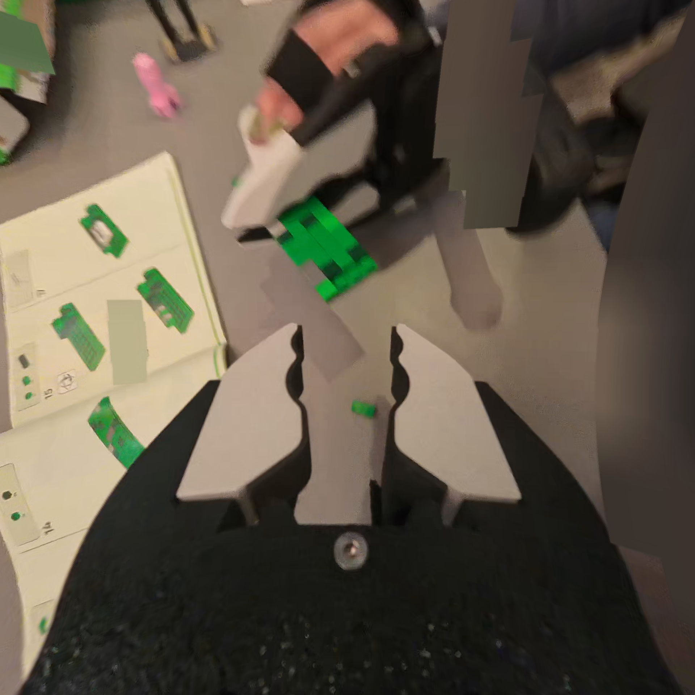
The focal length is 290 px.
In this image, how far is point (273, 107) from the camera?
141 mm

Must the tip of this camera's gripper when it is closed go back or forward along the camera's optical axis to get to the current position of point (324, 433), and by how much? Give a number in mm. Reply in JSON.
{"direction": "forward", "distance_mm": 58}

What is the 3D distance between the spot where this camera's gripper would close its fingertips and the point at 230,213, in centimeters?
8.6

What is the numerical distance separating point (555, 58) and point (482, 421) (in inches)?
11.90

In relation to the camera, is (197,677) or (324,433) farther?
(324,433)

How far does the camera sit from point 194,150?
0.912ft

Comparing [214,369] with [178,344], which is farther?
[178,344]

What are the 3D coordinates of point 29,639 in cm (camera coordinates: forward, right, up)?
(18.7, -20.4, -18.7)

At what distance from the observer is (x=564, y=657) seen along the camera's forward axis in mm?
39

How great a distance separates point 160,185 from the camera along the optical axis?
0.879 feet

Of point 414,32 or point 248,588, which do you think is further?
point 414,32

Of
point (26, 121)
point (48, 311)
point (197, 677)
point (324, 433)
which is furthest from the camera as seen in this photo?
point (26, 121)

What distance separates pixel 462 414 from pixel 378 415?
0.124 metres

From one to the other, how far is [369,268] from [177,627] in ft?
0.453

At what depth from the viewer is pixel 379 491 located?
0.189 metres

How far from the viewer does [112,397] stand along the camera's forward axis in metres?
0.205

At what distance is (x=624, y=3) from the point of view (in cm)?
19.8

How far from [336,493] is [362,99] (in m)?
0.217

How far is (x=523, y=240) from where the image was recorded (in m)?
0.222

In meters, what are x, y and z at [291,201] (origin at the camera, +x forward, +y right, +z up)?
(0.153, -0.029, 0.077)

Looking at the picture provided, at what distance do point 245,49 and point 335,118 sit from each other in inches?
11.49

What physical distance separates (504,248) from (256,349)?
206mm

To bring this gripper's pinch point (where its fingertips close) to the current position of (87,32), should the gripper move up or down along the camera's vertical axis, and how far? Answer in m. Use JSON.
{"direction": "up", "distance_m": 0.357}

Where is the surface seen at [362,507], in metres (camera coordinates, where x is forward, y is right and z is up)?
(0.188, 0.010, -0.103)

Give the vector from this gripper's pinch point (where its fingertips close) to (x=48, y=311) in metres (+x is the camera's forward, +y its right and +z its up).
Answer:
(0.103, -0.254, 0.021)

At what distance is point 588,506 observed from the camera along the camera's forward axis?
60mm

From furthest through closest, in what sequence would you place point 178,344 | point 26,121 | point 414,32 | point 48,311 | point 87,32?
point 87,32 > point 26,121 > point 48,311 > point 178,344 > point 414,32
